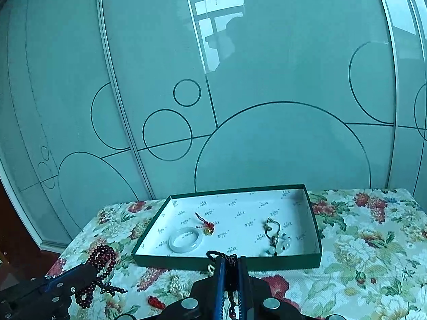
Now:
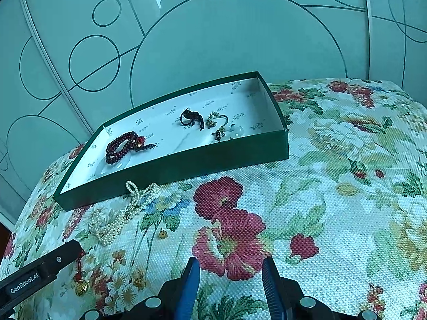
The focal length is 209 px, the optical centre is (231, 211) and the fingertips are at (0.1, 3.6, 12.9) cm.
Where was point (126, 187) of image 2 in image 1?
[207, 268]
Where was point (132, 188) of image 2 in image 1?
[211, 269]
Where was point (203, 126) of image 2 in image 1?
[261, 228]
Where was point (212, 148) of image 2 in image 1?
[275, 258]
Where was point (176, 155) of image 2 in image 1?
[248, 257]
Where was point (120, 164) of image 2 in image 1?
[194, 242]
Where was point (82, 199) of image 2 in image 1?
[159, 264]
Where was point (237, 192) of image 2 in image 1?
[285, 286]
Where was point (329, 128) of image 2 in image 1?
[348, 244]
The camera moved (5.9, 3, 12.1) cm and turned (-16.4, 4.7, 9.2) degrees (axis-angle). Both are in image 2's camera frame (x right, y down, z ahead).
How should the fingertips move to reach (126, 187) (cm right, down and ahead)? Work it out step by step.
In image 1: (207, 268)
Lens distortion: too large to triangulate
Depth: about 22.1 cm
Right of the camera: about -12.3 cm
Down from the camera: about -2.8 cm
From the fingertips = (right, down, depth) - fingertips = (-12.3, -2.8, 22.1) - (0.1, 3.6, 12.9) = (-12.4, -6.4, 9.2) cm
Between the fingers? no
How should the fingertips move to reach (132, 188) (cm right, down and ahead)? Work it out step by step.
In image 1: (211, 269)
Lens distortion: too large to triangulate
Depth: about 21.5 cm
Right of the camera: about -11.1 cm
Down from the camera: about -2.6 cm
From the fingertips = (right, down, depth) - fingertips = (-11.1, -2.6, 21.5) - (0.1, 3.6, 12.9) = (-11.2, -6.2, 8.6) cm
Between the fingers? no
